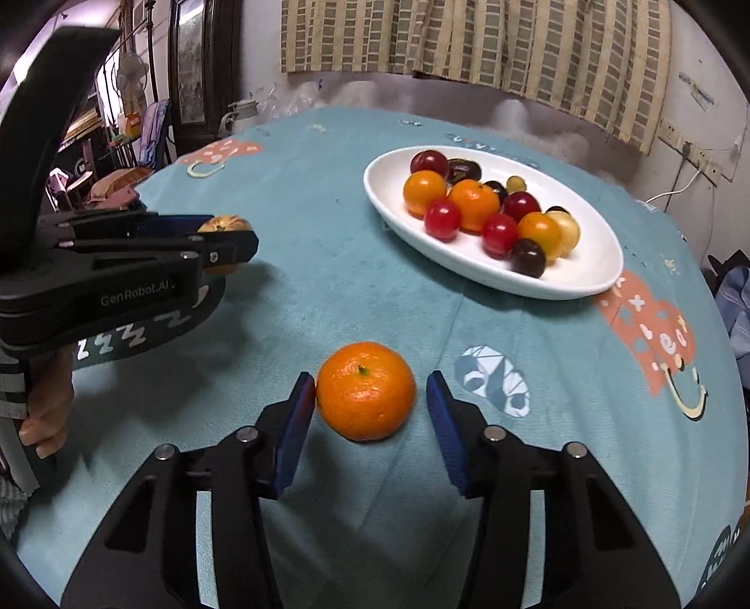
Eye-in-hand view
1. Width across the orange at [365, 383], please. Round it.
4 cm.
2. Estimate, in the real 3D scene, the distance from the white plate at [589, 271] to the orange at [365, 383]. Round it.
22 cm.
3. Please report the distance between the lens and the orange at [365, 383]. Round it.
11 cm.
